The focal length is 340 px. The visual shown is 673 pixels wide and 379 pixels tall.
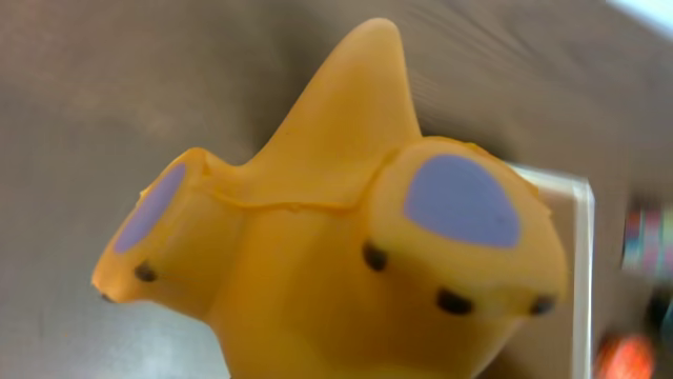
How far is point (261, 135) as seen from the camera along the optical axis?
297 millimetres

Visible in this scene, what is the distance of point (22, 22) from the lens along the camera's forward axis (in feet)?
0.831

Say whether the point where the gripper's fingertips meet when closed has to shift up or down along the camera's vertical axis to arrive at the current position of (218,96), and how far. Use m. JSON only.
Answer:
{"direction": "up", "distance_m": 0.114}

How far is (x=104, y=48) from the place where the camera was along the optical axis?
268mm

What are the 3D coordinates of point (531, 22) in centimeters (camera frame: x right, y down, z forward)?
(23.3, -20.4, 41.1)

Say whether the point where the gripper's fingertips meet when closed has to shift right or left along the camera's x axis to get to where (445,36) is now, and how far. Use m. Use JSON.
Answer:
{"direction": "right", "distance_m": 0.116}

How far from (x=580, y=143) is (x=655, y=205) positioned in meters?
0.145

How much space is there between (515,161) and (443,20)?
0.572 feet

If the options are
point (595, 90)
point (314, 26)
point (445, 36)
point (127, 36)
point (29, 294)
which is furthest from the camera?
point (595, 90)

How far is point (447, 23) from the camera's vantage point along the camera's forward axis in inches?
14.64

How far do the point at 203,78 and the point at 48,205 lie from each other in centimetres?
14.9

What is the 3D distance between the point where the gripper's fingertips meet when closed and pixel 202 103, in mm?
246

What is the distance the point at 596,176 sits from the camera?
0.416m

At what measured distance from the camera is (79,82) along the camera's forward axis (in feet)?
0.852

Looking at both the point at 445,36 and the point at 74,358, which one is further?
the point at 445,36

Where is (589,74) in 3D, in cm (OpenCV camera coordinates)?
(32.0, -14.9, 43.2)

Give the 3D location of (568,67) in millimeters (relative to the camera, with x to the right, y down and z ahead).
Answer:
(286, -153, 422)

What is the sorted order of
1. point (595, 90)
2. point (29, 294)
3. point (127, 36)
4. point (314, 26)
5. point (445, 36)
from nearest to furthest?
1. point (29, 294)
2. point (127, 36)
3. point (314, 26)
4. point (445, 36)
5. point (595, 90)

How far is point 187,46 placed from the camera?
28.7 centimetres

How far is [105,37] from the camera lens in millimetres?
269

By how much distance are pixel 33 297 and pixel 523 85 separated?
497 mm

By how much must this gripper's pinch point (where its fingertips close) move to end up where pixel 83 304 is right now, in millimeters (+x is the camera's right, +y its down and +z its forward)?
(-184, 49, 149)

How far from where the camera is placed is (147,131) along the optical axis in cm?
27.0

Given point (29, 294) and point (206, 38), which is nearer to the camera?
point (29, 294)

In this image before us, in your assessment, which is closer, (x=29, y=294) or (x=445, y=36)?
(x=29, y=294)

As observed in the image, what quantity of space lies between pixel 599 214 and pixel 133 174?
0.501 metres

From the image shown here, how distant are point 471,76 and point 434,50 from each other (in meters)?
0.051
